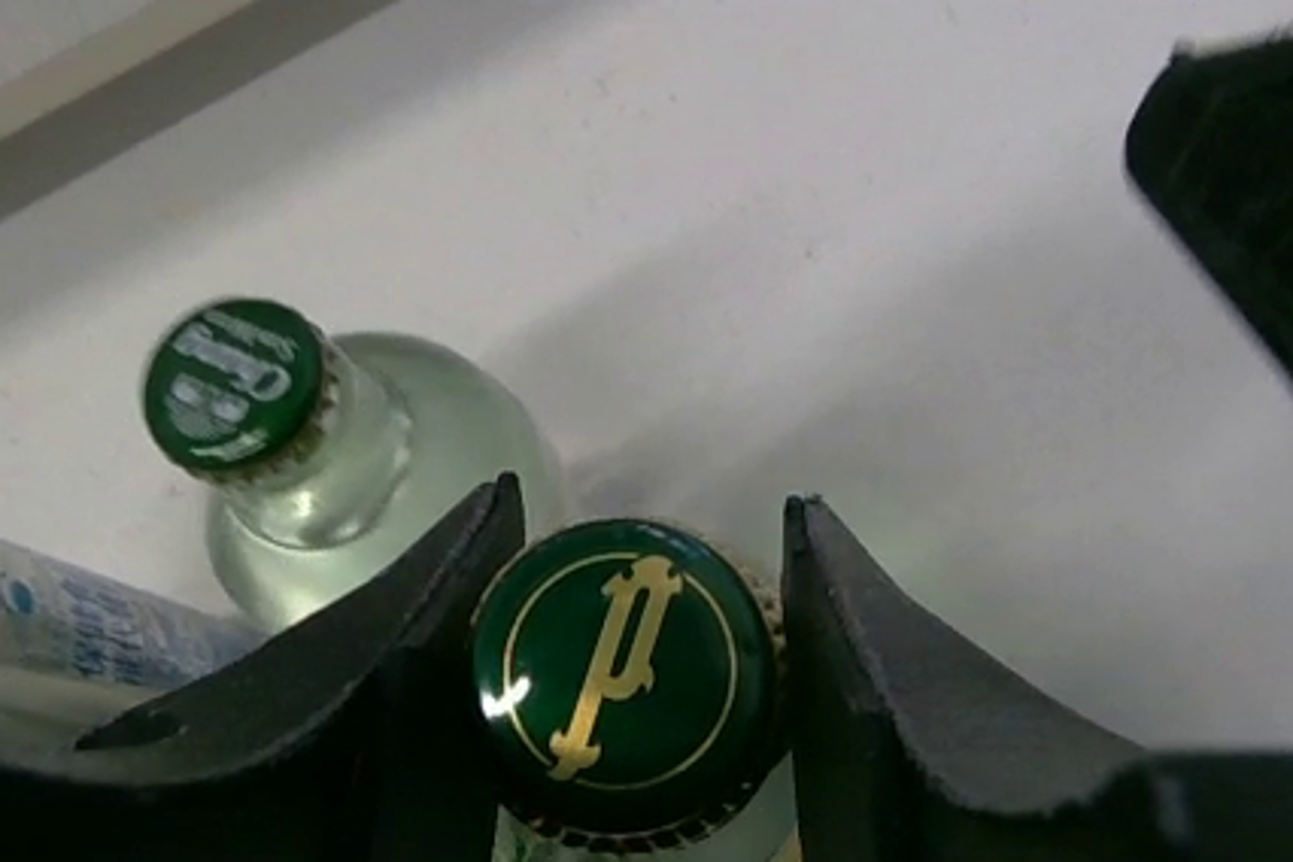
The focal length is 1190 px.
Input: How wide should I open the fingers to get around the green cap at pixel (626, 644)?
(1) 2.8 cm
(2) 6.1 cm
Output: (1) 2.8 cm
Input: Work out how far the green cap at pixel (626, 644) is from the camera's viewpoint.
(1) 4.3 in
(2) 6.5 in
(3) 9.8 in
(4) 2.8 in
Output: (1) 4.3 in
